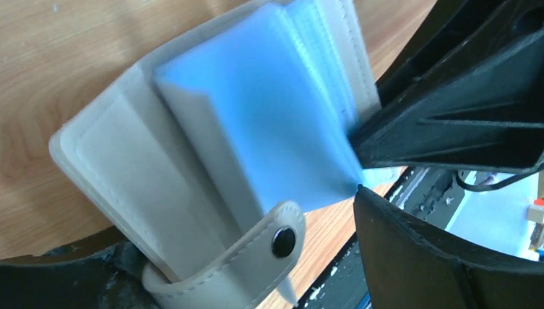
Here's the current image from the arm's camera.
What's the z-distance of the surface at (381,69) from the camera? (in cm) Close to 23.9 centimetres.
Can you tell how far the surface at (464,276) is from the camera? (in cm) Looks like 6.1 centimetres.
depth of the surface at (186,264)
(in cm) Roughly 10.3 centimetres.
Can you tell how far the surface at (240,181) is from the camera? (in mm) About 124 millimetres.
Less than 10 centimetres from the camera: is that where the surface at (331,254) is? no
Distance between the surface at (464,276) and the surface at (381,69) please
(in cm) Just about 20.5 centimetres.
